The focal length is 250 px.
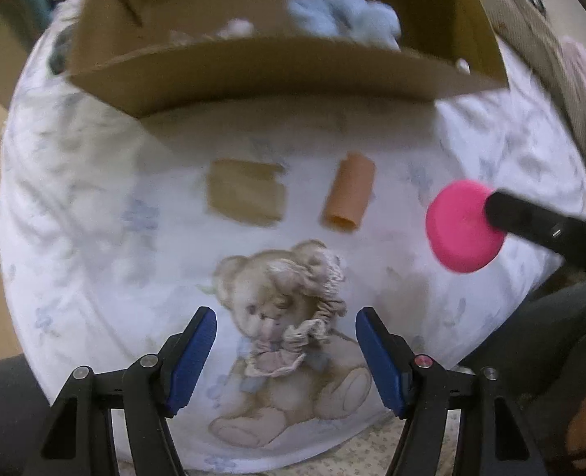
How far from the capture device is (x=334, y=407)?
0.470 feet

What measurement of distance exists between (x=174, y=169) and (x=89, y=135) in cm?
8.9

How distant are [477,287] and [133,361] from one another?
0.27 meters

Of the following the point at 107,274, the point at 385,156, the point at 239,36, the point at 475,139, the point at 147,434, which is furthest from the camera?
the point at 475,139

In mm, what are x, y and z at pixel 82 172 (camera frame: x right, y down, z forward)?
(-155, -50, 134)

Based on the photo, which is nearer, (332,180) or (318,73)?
(318,73)

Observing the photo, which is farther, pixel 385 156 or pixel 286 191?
pixel 385 156

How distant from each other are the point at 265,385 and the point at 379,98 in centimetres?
23.9

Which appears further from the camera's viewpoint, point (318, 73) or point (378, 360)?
point (318, 73)

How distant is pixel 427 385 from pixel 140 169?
188 mm

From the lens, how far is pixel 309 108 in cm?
17.4

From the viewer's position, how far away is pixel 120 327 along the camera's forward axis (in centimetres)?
12.5

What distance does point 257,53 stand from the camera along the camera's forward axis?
0.318 ft

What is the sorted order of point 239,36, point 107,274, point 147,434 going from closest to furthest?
point 147,434
point 239,36
point 107,274

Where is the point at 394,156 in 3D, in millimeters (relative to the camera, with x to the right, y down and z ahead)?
(80, -64, 181)

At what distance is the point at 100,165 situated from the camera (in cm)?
13.7

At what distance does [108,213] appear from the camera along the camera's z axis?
135mm

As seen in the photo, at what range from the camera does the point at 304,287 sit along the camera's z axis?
0.13 m

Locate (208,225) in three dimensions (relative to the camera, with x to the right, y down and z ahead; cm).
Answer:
(-5.1, -0.7, 14.7)

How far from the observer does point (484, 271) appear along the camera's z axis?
0.577ft

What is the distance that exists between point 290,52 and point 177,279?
0.14m

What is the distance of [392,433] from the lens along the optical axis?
0.542 ft

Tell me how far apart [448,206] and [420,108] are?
5.77 inches
